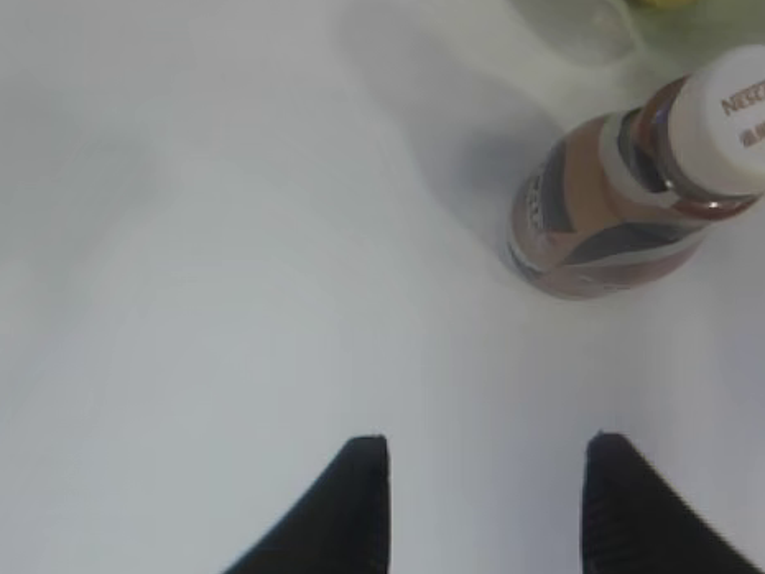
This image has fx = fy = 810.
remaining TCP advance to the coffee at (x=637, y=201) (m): 0.114
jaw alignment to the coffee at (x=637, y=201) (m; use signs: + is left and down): -0.042, -0.013
